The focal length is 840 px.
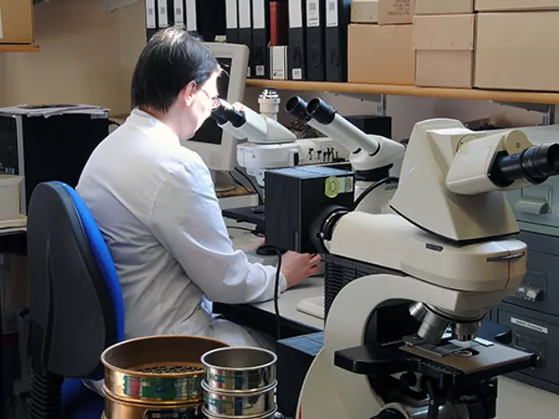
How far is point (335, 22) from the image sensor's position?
2357mm

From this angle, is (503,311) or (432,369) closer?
(432,369)

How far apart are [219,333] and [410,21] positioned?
0.92 meters

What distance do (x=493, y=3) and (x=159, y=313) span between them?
100 centimetres

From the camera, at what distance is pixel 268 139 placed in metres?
2.13

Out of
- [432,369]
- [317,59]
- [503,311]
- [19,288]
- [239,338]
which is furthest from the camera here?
[19,288]

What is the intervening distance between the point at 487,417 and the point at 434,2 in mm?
1118

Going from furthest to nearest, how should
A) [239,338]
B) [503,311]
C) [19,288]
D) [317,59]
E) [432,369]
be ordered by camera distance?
[19,288] > [317,59] > [239,338] > [503,311] > [432,369]

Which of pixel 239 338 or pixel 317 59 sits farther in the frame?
pixel 317 59

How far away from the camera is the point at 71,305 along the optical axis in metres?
1.79

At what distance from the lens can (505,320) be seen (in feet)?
5.22

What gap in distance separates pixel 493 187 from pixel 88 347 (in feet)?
3.51

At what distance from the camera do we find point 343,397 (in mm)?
1223

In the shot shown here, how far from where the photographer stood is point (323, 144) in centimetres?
224

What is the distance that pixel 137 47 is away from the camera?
352 centimetres

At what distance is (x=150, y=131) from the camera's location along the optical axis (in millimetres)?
1952

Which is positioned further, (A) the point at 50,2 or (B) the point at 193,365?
(A) the point at 50,2

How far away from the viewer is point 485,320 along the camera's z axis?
153cm

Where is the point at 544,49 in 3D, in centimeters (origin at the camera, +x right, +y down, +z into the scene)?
(54, -33, 172)

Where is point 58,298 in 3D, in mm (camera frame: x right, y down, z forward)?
(-478, 193, 1811)

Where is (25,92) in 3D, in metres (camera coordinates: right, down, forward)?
(-1.01, -0.46, 3.32)

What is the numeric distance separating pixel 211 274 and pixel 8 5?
161cm

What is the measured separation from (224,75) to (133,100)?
1.81ft
